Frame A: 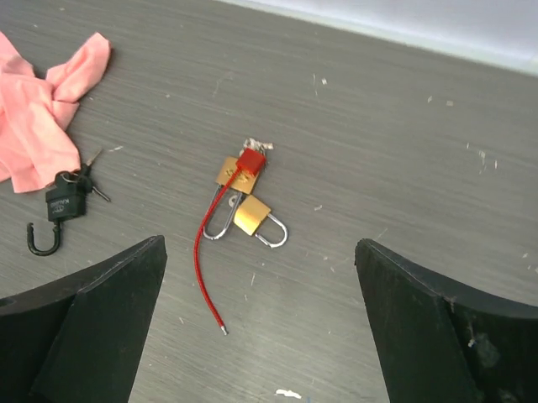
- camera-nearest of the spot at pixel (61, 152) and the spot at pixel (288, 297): spot at pixel (288, 297)
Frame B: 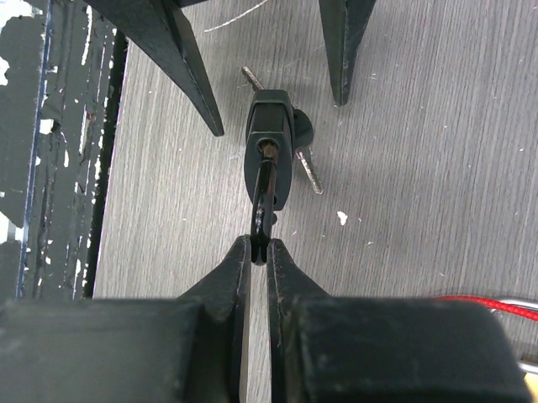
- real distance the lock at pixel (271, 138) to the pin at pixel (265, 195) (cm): 3.2
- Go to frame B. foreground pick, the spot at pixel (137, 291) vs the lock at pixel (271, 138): lock at pixel (271, 138)
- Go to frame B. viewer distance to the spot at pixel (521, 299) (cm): 22.5
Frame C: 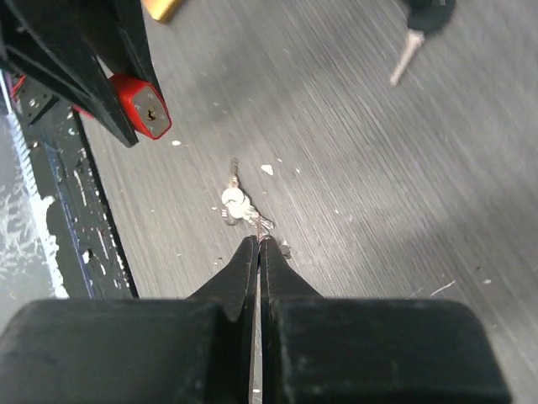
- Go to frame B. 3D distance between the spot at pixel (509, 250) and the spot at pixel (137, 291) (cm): 28.3
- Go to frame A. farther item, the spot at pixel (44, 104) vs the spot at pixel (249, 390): spot at pixel (44, 104)
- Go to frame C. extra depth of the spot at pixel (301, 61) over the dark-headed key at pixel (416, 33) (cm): 4.1
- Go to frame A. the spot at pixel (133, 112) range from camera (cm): 55.9
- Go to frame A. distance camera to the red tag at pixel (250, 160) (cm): 47.1
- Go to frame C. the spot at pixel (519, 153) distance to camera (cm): 19.6
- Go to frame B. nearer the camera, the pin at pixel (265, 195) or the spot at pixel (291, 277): spot at pixel (291, 277)
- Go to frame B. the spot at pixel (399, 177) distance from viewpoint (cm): 23.9
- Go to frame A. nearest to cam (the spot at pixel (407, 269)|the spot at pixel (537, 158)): spot at pixel (407, 269)
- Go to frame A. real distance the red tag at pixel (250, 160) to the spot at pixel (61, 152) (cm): 31.6
